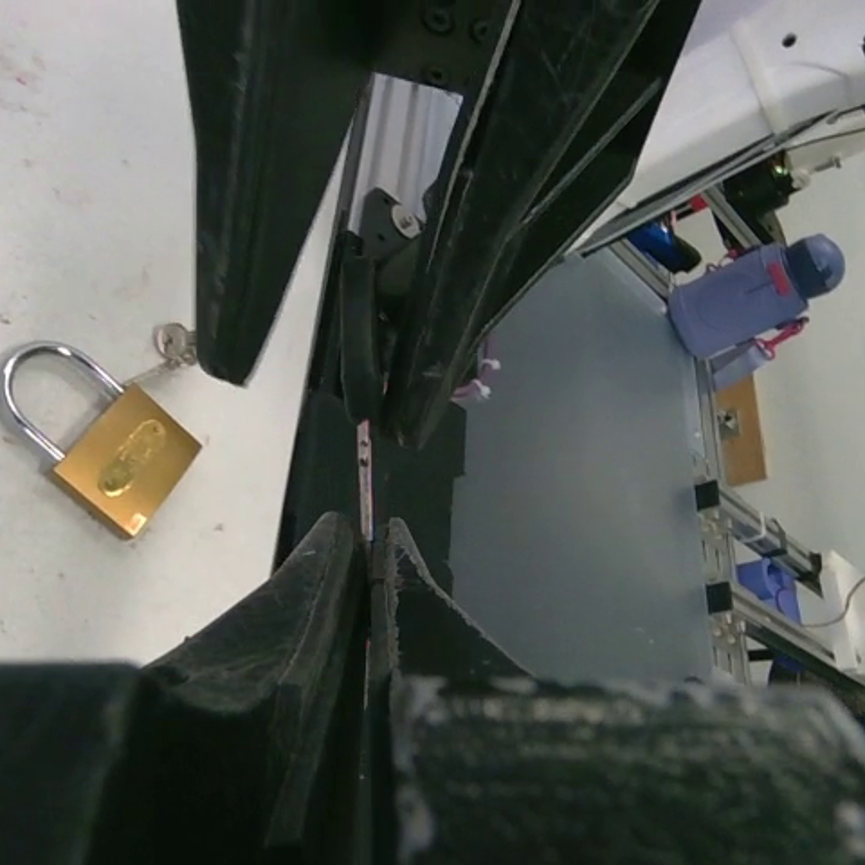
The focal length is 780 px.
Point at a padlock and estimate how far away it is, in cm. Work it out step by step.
Position in the image: (119, 469)
Edge pixels: (8, 358), (169, 495)
Size in pixels = √((169 − 8)² + (495 − 358)²) = 211 px
Physical size ≈ 10.0 cm
Depth = focal length × physical size / size in pixels = 780 × 10.0 / 211 = 37.0 cm
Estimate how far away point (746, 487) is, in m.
2.499
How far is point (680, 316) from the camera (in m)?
0.967
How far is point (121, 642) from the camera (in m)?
0.371
